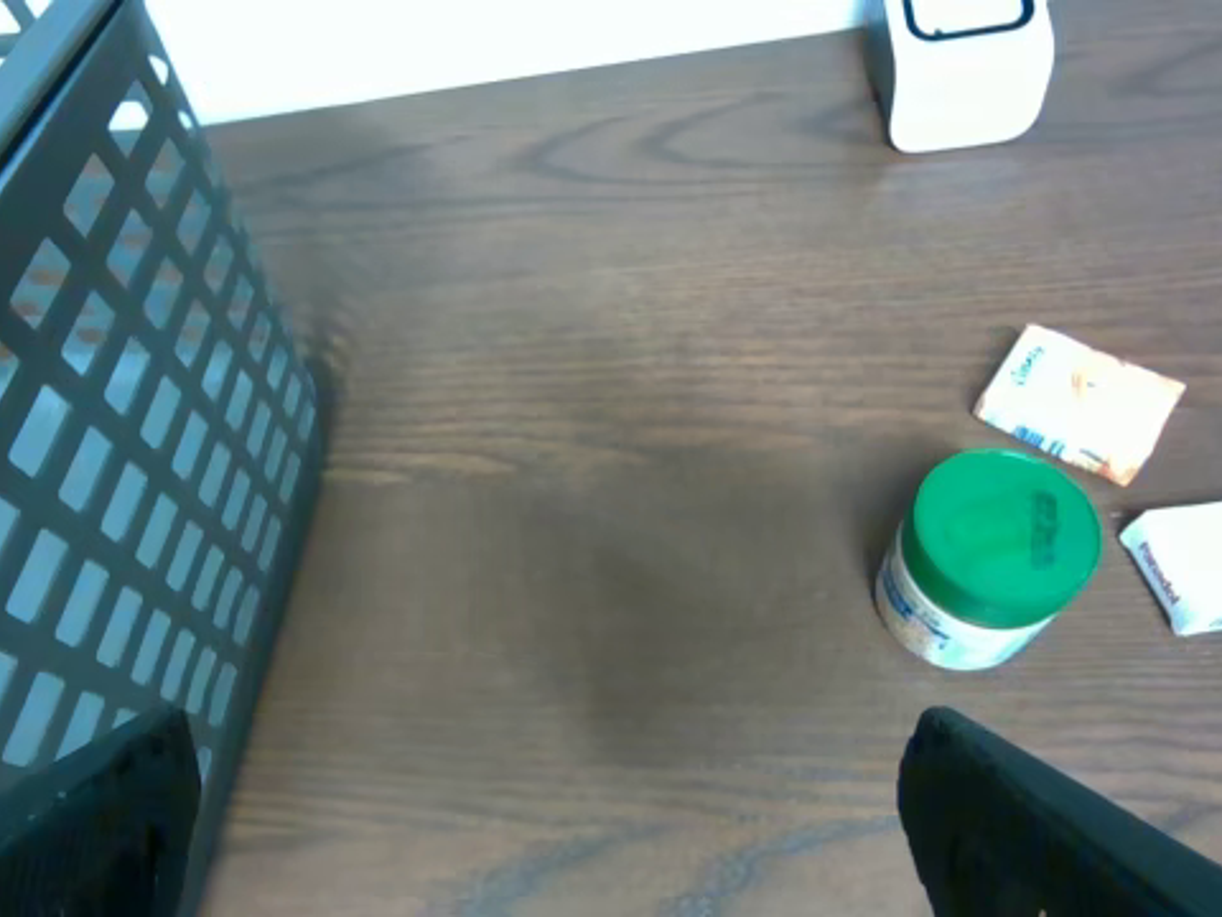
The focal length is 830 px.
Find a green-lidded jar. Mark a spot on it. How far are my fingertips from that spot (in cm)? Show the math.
Where the fingertips would meet: pixel (536, 752), depth ~ 9.5 cm
Green-lidded jar: pixel (991, 559), depth ~ 30.4 cm
Ahead = object depth - fingertip depth = 30.4 - 9.5 = 20.9 cm
Right of the fingertips ~ 16.6 cm
Down from the fingertips ~ 0.3 cm
Straight-line distance = sqrt(ahead**2 + right**2 + down**2) = sqrt(20.9**2 + 16.6**2 + 0.3**2) = 26.7 cm
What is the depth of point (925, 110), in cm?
49.3
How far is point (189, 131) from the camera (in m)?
0.305
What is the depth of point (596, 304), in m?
0.501
